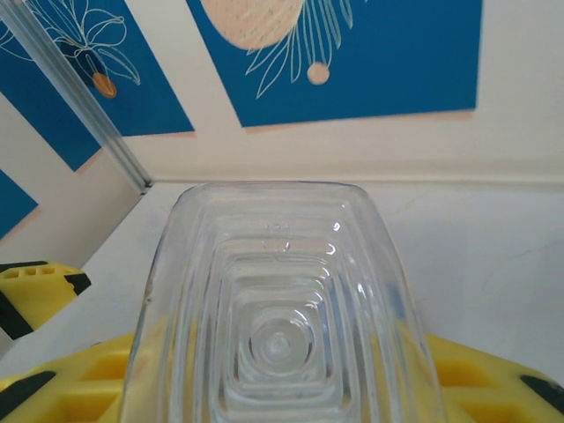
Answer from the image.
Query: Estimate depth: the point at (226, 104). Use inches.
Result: 26.5
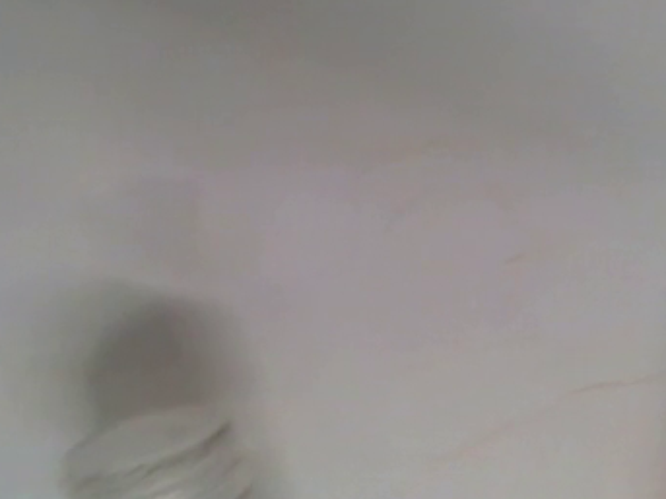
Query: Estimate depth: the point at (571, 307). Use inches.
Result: 9.0
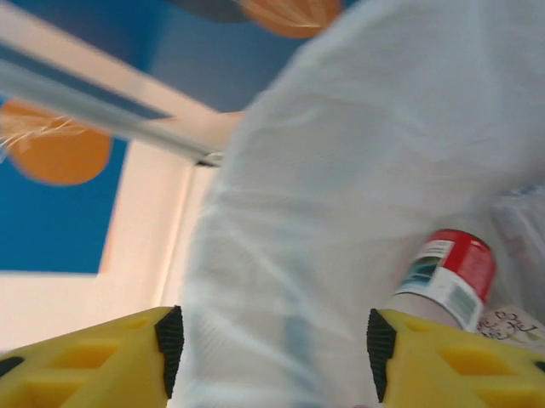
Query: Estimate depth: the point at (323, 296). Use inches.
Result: 9.2
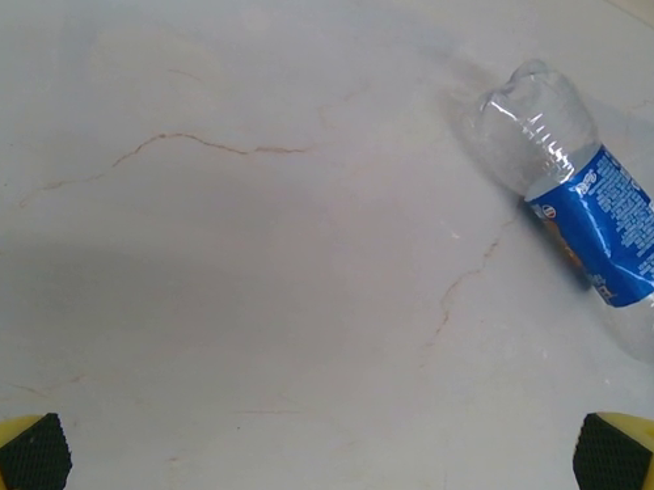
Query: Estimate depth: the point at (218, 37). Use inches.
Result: 9.9
